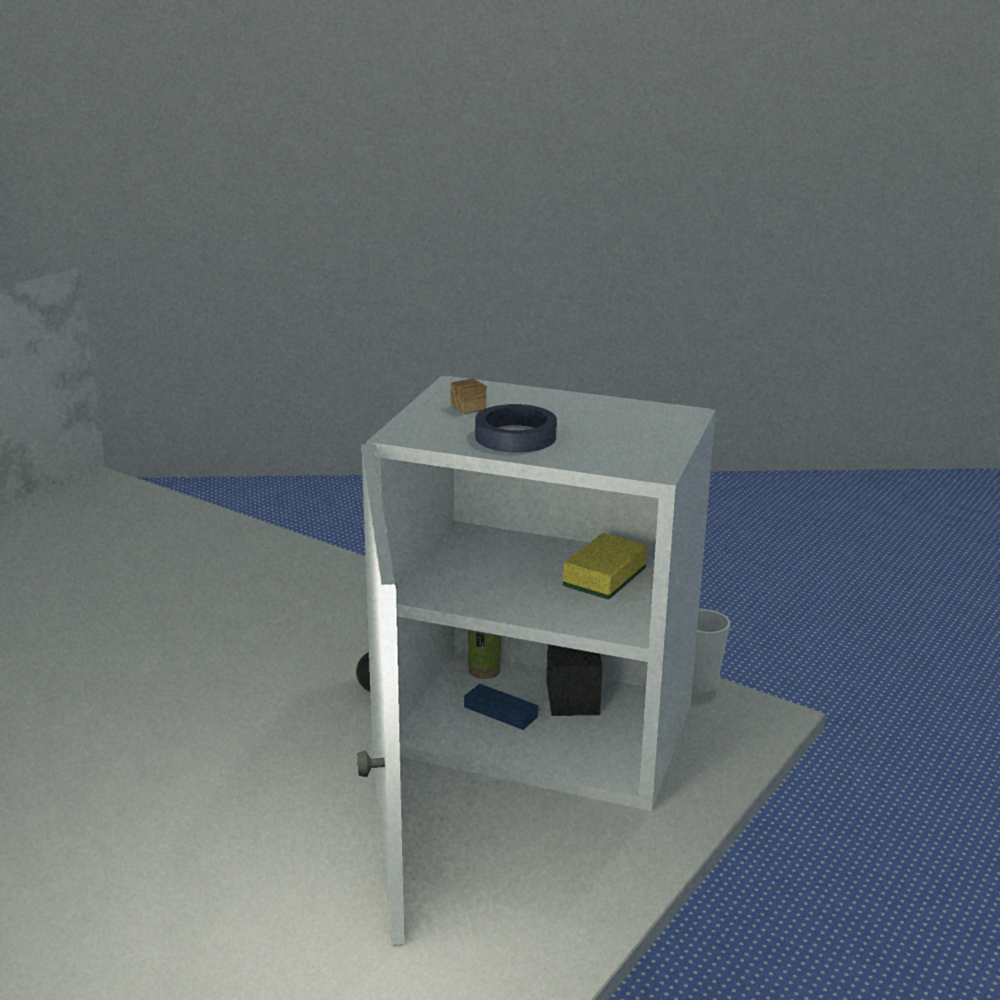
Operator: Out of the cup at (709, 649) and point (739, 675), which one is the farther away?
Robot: Point (739, 675)
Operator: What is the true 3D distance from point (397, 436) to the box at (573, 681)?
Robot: 44 cm
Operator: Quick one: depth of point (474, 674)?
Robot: 192 cm
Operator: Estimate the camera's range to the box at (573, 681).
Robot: 181 cm
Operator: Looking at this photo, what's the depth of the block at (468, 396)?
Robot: 167 cm
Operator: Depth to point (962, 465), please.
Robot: 440 cm
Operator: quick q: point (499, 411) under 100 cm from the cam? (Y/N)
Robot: N
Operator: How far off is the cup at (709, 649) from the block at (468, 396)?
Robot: 53 cm
